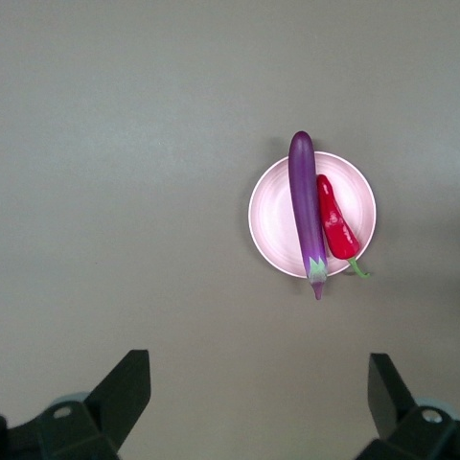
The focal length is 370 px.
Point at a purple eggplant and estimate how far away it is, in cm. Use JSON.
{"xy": [302, 162], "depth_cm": 52.8}
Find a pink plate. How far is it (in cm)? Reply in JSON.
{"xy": [270, 211], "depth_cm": 58.9}
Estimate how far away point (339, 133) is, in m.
0.58
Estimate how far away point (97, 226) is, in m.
0.60
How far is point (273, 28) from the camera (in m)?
0.56
